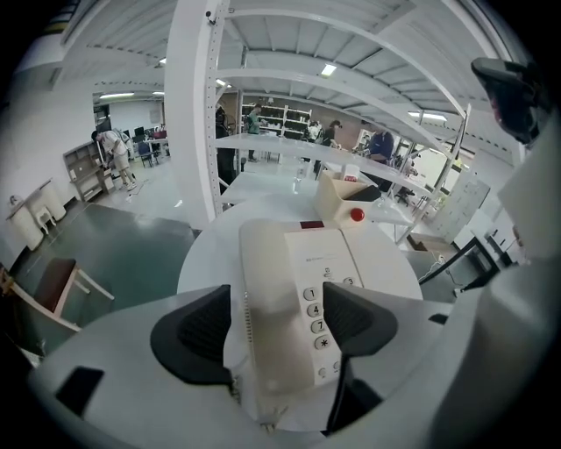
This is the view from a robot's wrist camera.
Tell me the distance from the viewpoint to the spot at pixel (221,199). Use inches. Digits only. 41.0
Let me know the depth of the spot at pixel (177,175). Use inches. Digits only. 29.7
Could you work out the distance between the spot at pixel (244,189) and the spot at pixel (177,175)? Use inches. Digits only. 22.4
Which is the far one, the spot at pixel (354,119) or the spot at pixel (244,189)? spot at pixel (354,119)
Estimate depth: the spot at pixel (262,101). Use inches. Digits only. 156.3
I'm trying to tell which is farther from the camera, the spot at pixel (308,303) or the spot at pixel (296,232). spot at pixel (296,232)
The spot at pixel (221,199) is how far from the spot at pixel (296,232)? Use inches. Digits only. 40.1
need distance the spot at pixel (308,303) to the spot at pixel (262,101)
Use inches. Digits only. 240.2
